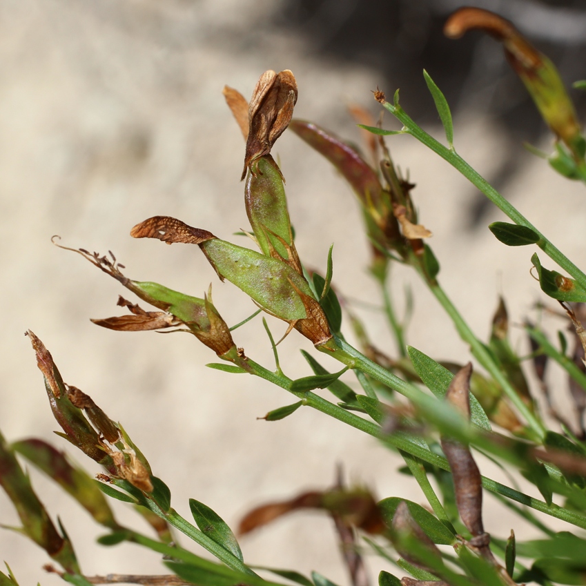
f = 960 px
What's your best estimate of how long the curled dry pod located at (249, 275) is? 18 mm
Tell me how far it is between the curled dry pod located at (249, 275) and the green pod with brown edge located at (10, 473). 24 mm
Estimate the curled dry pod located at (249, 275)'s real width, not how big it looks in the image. 3 mm
